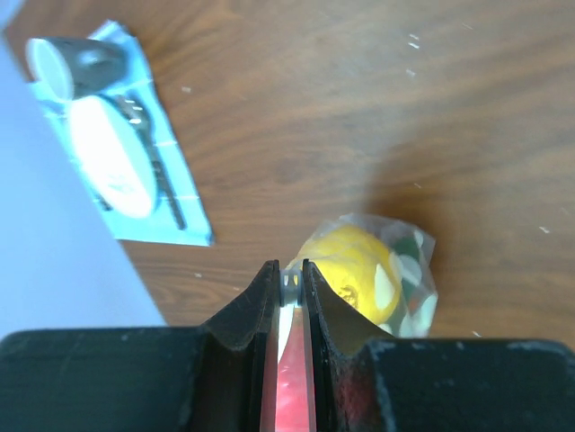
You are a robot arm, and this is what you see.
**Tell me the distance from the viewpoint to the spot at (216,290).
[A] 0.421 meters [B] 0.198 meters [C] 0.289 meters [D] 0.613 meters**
[D] 0.613 meters

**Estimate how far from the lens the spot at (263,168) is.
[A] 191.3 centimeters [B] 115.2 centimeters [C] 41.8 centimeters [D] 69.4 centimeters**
[C] 41.8 centimeters

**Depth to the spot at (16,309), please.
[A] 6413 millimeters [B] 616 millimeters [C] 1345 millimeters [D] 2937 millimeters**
[B] 616 millimeters

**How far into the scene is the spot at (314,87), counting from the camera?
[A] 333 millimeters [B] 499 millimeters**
[A] 333 millimeters

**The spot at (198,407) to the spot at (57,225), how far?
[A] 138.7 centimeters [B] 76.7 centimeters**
[B] 76.7 centimeters

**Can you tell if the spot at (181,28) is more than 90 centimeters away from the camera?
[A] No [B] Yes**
[A] No

